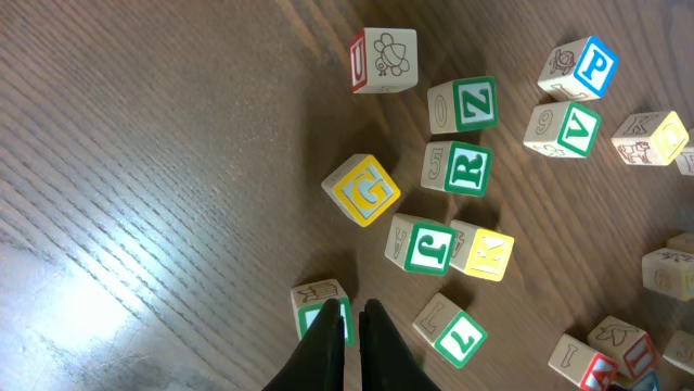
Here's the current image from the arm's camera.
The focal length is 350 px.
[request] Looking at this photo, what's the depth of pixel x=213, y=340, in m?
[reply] Depth: 0.211 meters.
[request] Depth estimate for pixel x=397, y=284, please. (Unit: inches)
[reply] Its depth is about 9.5 inches.
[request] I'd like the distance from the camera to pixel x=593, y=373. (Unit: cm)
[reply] Looks like 26.3 centimeters.
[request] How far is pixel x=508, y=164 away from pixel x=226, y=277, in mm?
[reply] About 206 millimeters.
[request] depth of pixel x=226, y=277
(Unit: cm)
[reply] I'd say 20.9 centimeters.
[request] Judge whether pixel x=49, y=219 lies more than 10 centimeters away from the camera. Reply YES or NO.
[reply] YES.
